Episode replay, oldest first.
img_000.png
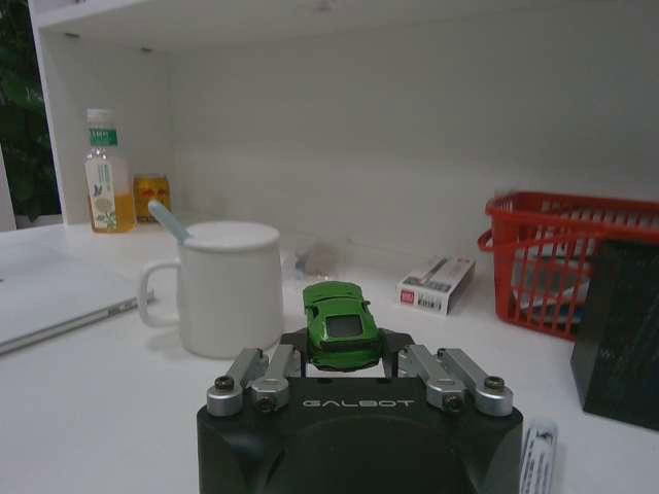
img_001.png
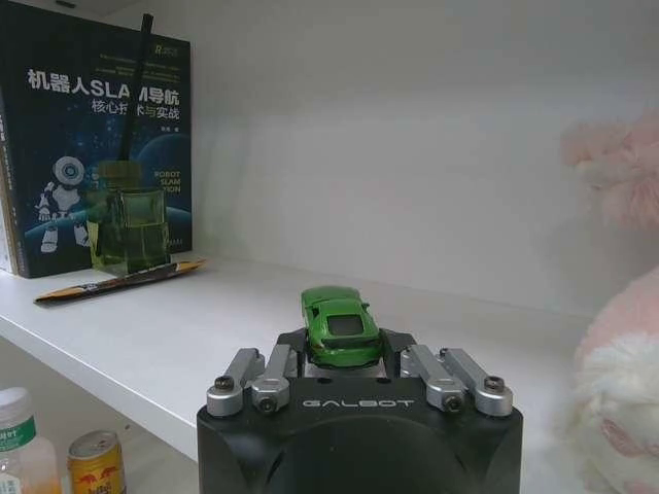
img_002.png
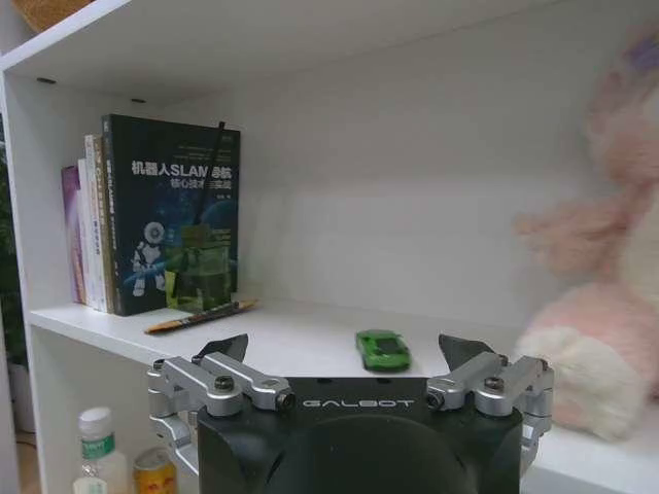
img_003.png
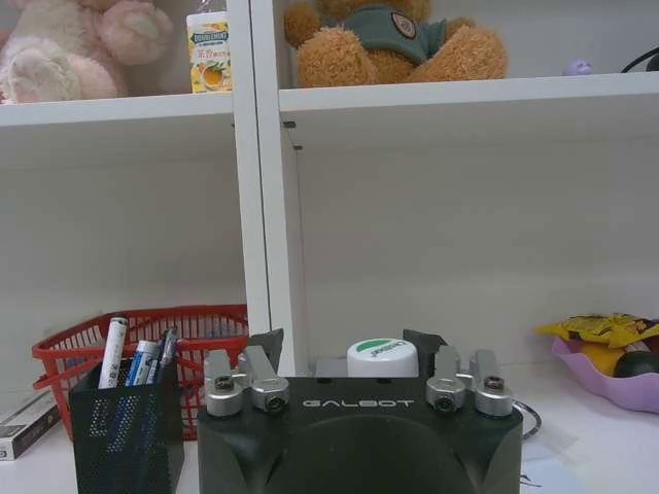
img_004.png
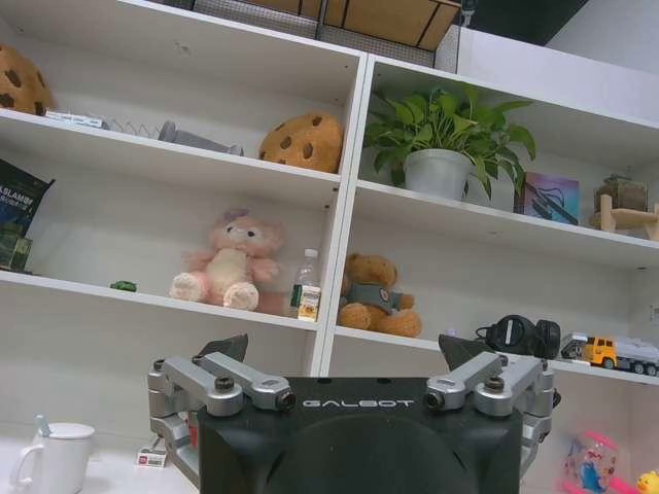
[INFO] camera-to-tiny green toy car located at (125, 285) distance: 88.1 centimetres
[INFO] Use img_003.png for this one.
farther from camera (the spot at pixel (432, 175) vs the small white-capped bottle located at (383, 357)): The spot at pixel (432, 175)
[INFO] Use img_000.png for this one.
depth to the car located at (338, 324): 20.4 centimetres
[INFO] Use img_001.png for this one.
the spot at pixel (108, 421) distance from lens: 64.5 centimetres
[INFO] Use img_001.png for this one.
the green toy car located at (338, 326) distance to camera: 21.6 centimetres
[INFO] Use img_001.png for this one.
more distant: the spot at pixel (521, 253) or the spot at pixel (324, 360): The spot at pixel (521, 253)
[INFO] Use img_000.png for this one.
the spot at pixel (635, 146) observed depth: 43.4 centimetres
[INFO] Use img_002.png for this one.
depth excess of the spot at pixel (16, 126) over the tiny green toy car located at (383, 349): 22.3 centimetres
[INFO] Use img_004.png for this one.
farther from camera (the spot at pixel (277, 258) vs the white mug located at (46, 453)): The spot at pixel (277, 258)
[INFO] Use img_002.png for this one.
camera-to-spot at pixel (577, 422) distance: 22.2 centimetres
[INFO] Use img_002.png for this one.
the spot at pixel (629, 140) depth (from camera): 28.4 centimetres
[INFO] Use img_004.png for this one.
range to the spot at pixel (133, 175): 108.9 centimetres
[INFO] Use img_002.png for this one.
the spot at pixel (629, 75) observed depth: 30.3 centimetres
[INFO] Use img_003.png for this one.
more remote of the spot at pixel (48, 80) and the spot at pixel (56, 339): The spot at pixel (56, 339)
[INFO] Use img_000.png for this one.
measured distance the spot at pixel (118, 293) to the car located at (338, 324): 30.2 centimetres
